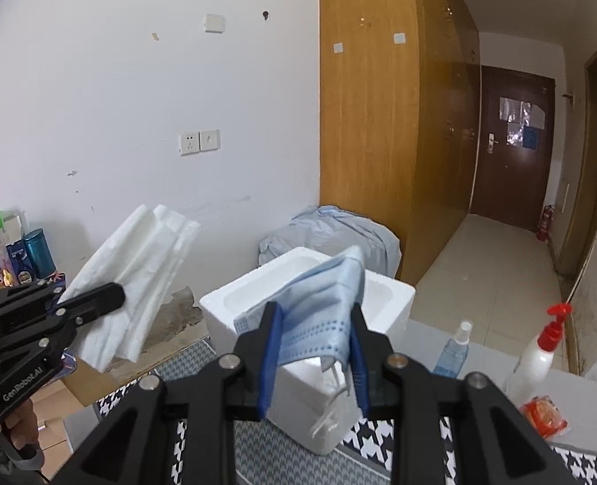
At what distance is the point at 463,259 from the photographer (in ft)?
6.83

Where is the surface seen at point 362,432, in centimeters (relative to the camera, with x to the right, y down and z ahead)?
(7.8, 24.0, 27.5)

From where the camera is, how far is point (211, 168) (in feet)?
3.54

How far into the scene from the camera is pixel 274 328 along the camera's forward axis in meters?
0.10

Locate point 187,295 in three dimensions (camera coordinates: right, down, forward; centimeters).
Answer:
(-51.3, 24.1, 115.8)

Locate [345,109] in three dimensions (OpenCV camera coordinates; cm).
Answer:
(24.5, -71.7, 132.1)

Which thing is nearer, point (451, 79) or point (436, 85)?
point (436, 85)

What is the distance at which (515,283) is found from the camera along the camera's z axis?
1.68 m

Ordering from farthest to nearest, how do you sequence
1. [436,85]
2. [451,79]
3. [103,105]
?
[451,79] > [436,85] > [103,105]

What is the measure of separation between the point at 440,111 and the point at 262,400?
1714mm

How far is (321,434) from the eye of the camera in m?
0.21

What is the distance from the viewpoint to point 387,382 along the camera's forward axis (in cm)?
7.2

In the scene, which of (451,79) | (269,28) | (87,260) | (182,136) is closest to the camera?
(87,260)

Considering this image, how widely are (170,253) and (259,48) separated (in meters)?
1.24

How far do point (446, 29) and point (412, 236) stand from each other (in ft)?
4.72

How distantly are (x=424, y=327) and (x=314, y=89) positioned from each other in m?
1.37

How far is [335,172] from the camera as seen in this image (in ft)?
4.99

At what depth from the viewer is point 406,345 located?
0.41 m

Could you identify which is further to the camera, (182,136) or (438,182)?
(438,182)

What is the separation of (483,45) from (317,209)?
325.1 centimetres

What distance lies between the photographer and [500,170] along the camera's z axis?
2.67m

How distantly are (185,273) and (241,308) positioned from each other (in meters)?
0.93
